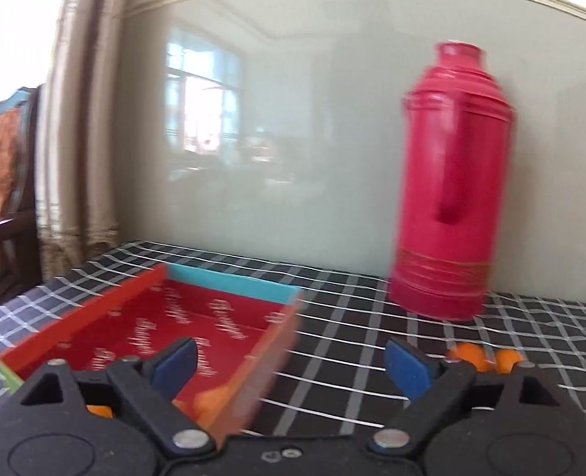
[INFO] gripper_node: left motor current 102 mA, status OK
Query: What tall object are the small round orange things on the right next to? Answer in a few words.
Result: The pink-red thermos
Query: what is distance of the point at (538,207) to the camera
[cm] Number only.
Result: 45.3
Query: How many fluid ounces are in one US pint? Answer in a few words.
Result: 16 US fluid ounces
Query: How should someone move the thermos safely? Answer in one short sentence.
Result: Keep it upright and hold it firmly by its handle, in case it contains hot liquid.
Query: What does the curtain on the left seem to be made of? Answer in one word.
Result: Fabric
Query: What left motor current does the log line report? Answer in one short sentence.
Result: The log reports a left motor current of 102 mA.
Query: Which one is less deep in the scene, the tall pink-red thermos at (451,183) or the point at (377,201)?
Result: tall pink-red thermos at (451,183)
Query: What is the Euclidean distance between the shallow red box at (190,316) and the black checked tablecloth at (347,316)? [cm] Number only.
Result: 18.4
